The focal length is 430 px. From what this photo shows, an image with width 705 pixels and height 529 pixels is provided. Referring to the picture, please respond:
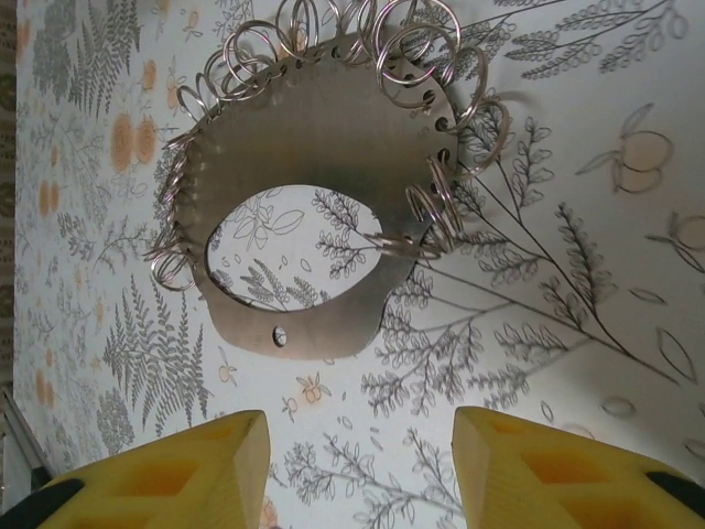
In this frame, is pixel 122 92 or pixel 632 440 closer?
pixel 632 440

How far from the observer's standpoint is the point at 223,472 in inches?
2.59

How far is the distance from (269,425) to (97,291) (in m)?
0.226

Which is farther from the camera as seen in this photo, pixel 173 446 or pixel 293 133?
pixel 293 133

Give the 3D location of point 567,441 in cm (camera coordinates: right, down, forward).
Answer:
(3.6, 3.0, 7.2)

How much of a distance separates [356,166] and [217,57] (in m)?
0.114

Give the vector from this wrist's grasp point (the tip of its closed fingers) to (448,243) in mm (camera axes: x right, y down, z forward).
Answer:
(26, -42, 31)

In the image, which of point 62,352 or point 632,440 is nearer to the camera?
point 632,440

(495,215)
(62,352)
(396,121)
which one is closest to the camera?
(495,215)

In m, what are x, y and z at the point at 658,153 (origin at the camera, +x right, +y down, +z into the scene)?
(0.065, -0.024, 0.091)

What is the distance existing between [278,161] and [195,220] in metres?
0.070

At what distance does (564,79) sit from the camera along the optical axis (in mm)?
103

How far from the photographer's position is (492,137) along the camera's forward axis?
116 millimetres

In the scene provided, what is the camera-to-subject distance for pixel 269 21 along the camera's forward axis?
0.181 m

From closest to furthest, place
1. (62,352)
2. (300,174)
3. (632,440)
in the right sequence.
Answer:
1. (632,440)
2. (300,174)
3. (62,352)

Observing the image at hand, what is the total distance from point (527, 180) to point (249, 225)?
0.406ft

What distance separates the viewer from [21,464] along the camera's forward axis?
534mm

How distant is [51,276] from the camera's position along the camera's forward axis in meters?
0.427

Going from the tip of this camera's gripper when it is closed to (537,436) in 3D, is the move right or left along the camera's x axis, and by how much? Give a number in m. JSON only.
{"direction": "right", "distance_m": 0.030}

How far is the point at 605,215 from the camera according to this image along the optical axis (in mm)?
98

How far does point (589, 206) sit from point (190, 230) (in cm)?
19.0

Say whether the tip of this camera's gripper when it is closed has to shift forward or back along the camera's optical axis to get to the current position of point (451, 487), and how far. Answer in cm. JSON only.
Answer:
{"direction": "forward", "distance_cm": 3.4}

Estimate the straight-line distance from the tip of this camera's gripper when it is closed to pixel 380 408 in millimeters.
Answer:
52

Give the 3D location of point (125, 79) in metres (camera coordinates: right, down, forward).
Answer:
(-0.157, -0.125, 0.290)

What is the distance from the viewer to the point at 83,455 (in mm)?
367

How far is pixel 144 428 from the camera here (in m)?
0.277
